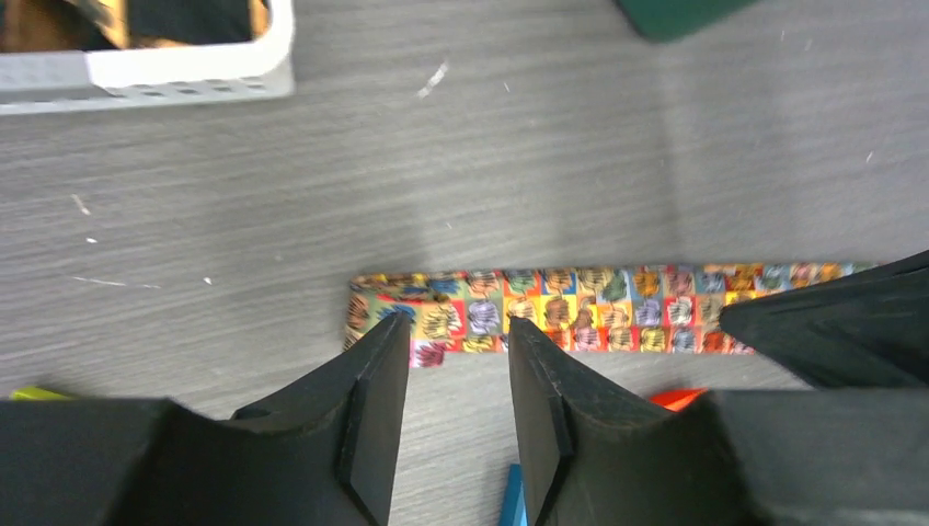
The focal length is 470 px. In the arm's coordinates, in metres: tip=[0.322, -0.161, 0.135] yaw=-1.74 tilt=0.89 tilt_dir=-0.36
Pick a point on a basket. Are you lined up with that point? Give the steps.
Basket: pixel (69, 81)
Going straight down, the gripper lands at: (417, 299)
Offset right in the image: about -0.121 m
Offset up in the image: about 0.078 m
Image right, in the arm's axes = (cos(yaw), sin(yaw)) = (cos(-1.74), sin(-1.74)) = (-0.168, -0.986)
Image up, in the arm's axes = (-sin(yaw), cos(yaw)) = (0.986, -0.168)
Move = offset right * image right + offset up * image up = -0.121 * (-0.168, -0.986) + 0.078 * (0.986, -0.168) = (0.097, 0.106) m
Goal = tip + move = (0.322, -0.161) + (0.097, 0.106) = (0.419, -0.055) m
Length of the move = sqrt(0.097^2 + 0.106^2) = 0.144 m
Lined up (within 0.02 m)? 0.144 >= 0.02, so no
